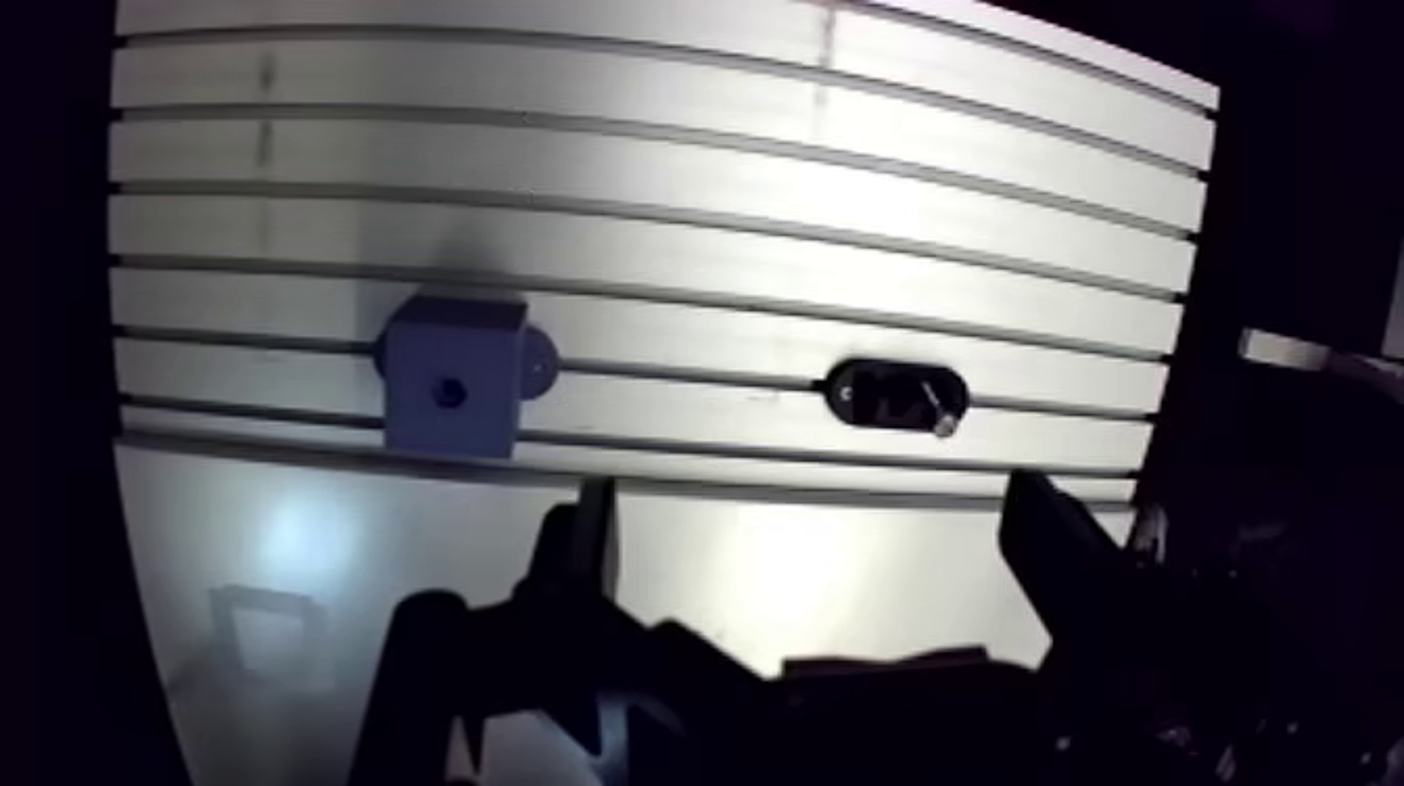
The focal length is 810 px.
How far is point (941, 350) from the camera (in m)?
0.530
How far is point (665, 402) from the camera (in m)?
0.522
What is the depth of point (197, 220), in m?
0.447
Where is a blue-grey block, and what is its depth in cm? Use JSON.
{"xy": [450, 377], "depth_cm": 43.0}
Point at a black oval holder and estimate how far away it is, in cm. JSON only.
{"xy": [847, 391], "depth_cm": 51.9}
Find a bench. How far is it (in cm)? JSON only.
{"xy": [690, 251], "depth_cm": 49.1}
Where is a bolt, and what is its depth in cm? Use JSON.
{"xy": [945, 425], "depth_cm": 51.5}
